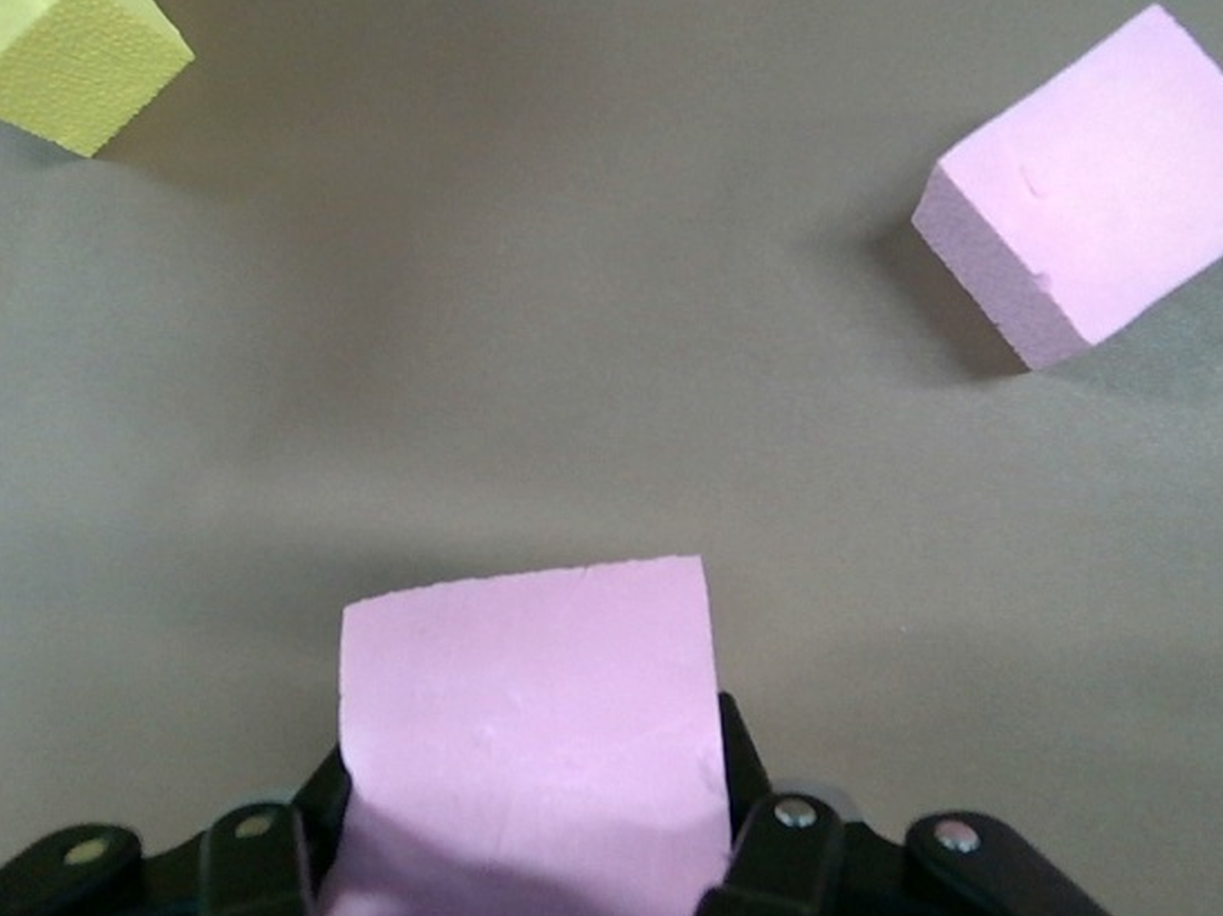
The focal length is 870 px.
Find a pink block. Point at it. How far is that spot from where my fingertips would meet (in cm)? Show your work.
Where the fingertips would meet: pixel (552, 728), depth ~ 16.4 cm
Pink block: pixel (1080, 207), depth ~ 20.7 cm
Forward = object depth - fingertip depth = 20.7 - 16.4 = 4.3 cm
Right of the fingertips ~ 12.4 cm
Down from the fingertips ~ -10.9 cm
Distance = sqrt(forward**2 + right**2 + down**2) = sqrt(4.3**2 + 12.4**2 + (-10.9)**2) = 17.1 cm
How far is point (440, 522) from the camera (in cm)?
30.0
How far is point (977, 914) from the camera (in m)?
0.094
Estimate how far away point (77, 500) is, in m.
0.331
